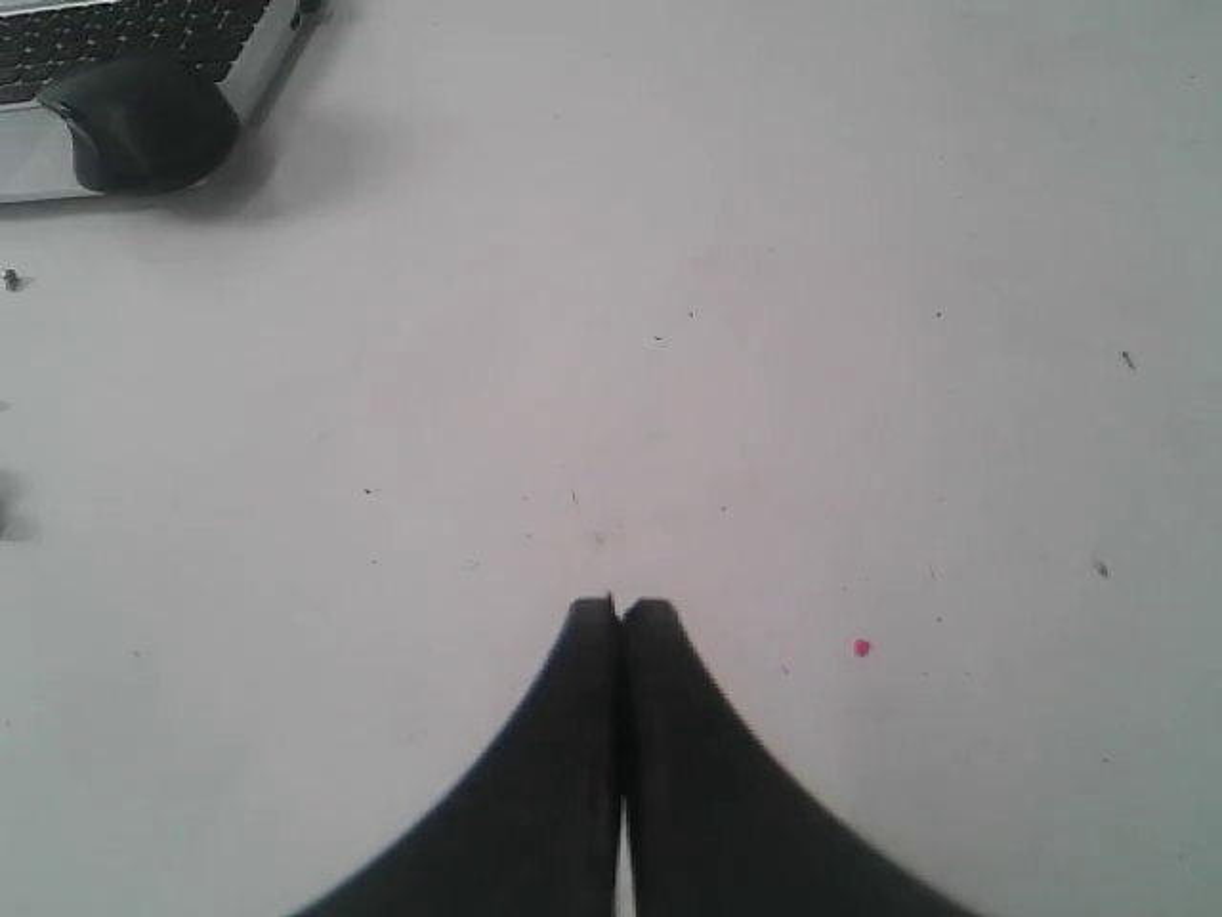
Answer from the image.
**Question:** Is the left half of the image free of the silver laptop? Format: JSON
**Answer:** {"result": "no"}

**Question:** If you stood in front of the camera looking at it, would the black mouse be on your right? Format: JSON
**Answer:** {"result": "yes"}

